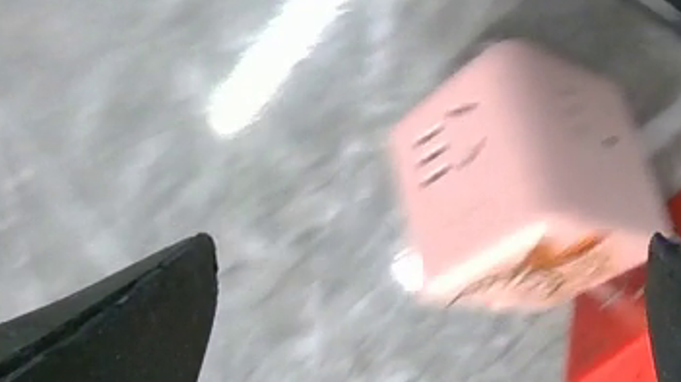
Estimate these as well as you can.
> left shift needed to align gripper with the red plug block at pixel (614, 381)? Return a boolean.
false
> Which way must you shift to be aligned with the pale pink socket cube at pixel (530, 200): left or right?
right
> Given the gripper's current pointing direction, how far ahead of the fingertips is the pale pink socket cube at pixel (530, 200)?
1.2 in
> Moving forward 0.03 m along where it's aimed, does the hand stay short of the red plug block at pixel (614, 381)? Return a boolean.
false
